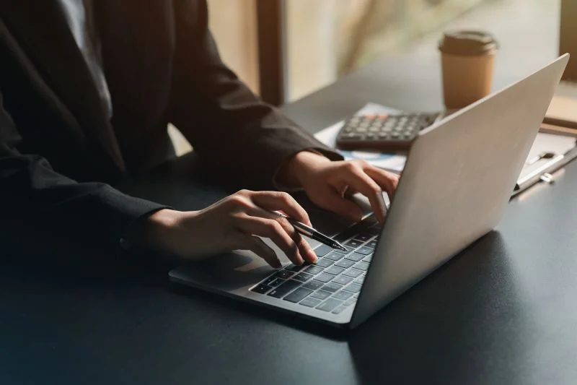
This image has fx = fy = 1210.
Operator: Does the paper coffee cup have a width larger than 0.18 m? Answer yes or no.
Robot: no
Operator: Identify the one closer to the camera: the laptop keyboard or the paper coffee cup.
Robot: the laptop keyboard
